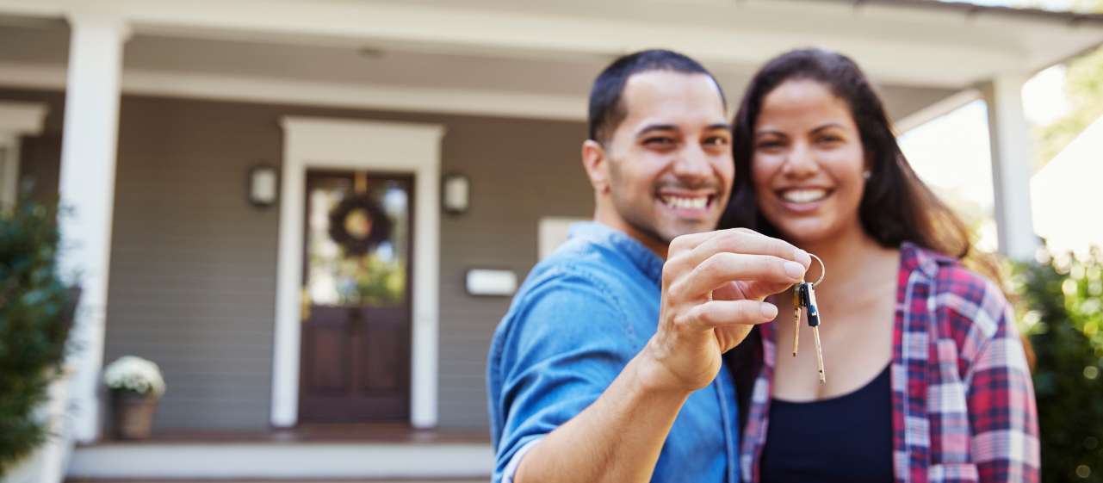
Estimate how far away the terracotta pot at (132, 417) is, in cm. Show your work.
Edges: (135, 392), (135, 439)
Actual size ~ 29.3 cm
Size in the image = 439 - 392 = 47 px
Focal length ~ 780 px
Depth = focal length * actual size / size in the image = 780 * 29.3 / 47 = 486.3 cm
